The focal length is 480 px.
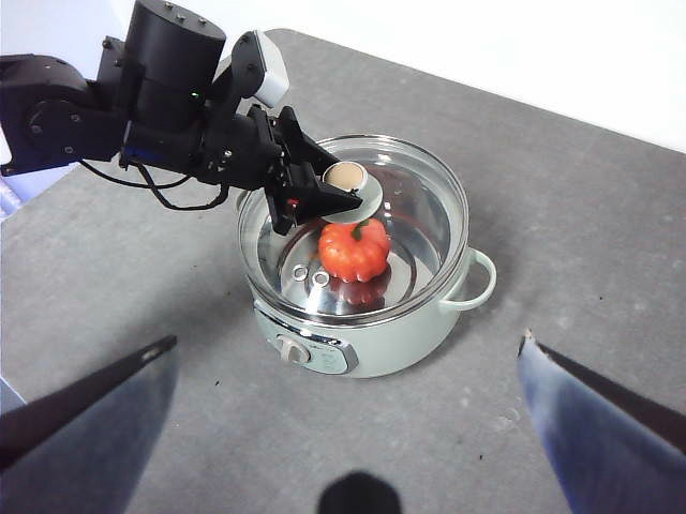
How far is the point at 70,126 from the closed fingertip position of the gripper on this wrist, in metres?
0.281

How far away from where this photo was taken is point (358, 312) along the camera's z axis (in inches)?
21.04

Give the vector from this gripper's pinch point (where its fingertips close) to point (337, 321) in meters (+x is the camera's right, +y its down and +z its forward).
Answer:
(-0.013, 0.035, 0.306)

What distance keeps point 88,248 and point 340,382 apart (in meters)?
0.428

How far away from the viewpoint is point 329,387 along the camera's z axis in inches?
21.40

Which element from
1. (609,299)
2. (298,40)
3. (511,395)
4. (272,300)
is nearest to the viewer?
(272,300)

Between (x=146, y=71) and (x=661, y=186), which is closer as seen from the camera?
(x=146, y=71)

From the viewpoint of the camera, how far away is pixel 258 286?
0.471 m

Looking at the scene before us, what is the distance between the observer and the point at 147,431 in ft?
0.359

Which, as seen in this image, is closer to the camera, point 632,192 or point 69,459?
point 69,459

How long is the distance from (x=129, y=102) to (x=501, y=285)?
0.452m

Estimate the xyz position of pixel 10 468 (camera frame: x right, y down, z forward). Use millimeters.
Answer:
(-50, 31, 71)

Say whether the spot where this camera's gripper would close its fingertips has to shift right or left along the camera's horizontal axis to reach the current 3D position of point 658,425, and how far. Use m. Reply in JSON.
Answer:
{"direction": "right", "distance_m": 0.054}

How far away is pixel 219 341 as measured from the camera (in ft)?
1.945

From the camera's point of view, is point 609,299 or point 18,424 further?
point 609,299

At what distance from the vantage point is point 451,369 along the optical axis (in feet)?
1.775

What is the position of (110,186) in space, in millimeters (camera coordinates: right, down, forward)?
(-384, -110, 776)

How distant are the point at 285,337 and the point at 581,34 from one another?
1.869ft

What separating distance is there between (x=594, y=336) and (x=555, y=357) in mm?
489

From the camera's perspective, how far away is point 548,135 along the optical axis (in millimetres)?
739

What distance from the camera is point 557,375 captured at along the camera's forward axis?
110 mm

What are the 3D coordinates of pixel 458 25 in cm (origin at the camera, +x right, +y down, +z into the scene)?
(16.8, -36.4, 76.6)

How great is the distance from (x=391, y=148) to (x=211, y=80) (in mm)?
259

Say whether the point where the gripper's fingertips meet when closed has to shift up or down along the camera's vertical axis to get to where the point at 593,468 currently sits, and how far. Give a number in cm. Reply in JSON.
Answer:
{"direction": "down", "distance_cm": 1.8}

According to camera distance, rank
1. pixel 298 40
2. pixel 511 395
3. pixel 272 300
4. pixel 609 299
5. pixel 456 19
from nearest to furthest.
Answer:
pixel 272 300 → pixel 511 395 → pixel 609 299 → pixel 456 19 → pixel 298 40

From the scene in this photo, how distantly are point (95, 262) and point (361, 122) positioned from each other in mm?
459

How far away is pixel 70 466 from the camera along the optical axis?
84 millimetres
